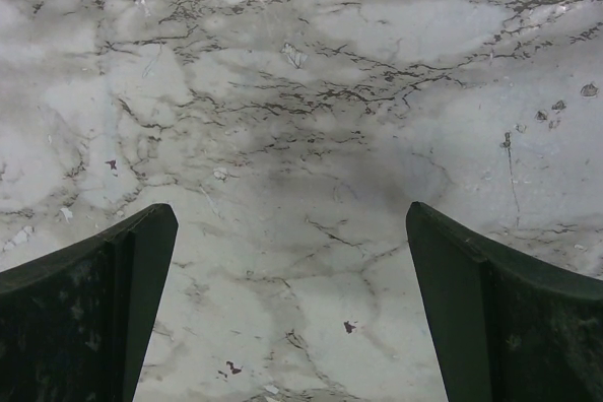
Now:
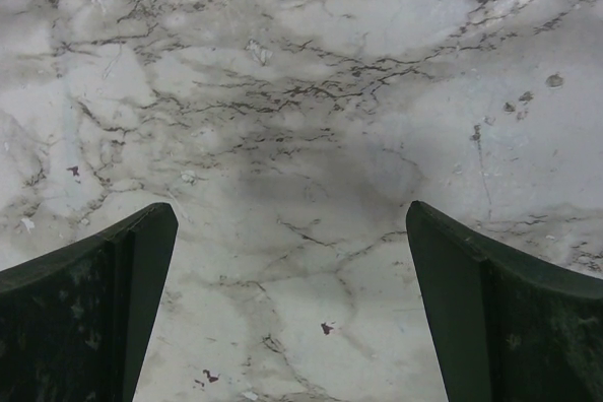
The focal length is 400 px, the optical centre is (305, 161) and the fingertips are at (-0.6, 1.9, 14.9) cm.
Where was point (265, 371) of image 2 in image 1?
[287, 365]
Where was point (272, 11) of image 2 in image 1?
[308, 16]
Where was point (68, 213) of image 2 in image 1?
[104, 205]
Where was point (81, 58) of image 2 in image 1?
[123, 57]
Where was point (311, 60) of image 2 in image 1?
[344, 64]
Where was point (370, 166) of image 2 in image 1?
[398, 170]
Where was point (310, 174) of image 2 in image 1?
[339, 175]
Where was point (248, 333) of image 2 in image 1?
[272, 328]
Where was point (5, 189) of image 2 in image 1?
[47, 179]
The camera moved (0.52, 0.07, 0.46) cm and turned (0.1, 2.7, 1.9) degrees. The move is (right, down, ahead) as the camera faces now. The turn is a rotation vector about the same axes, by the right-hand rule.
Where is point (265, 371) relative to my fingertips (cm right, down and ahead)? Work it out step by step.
Same point in image 1: (287, 365)
Lens distortion: small
With the camera's turn undone = (287, 365) rotated by (-0.1, -2.7, -1.9) degrees = (275, 367)
Shift in x = 275 - 265 = 10 px
Pixels from centre = 275 - 305 = -30 px
Depth = (focal length × move right - pixels from centre × move ahead) / shift = (400 × 0.52 - (-30) × 0.46) / 10 = (208 - (-13.8)) / 10 = 221.8 / 10 = 22.2 cm
Right of the camera ≈ -2.3 cm
Down from the camera ≈ 11.8 cm
From the fingertips = (right, down, depth) - fingertips = (-2.3, 11.8, 22.2) - (-0.6, 1.9, 14.9) = (-1.7, 9.9, 7.3) cm
Between the fingers? no
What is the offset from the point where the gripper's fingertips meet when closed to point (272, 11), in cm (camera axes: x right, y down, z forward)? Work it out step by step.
Same point in image 1: (308, 16)
Lens distortion: small, but the point shifts too little to triangulate reliably
Depth ≈ 16.5 cm
Right of the camera = (x - centre x) × depth / focal length = (272 - 305) × 16.5 / 400 = -1.4 cm
Down from the camera = (y - centre y) × depth / focal length = (11 - 161) × 16.5 / 400 = -6.2 cm
From the fingertips = (right, down, depth) - fingertips = (-1.4, -6.2, 16.5) - (-0.6, 1.9, 14.9) = (-0.8, -8.1, 1.6) cm
Between the fingers? no
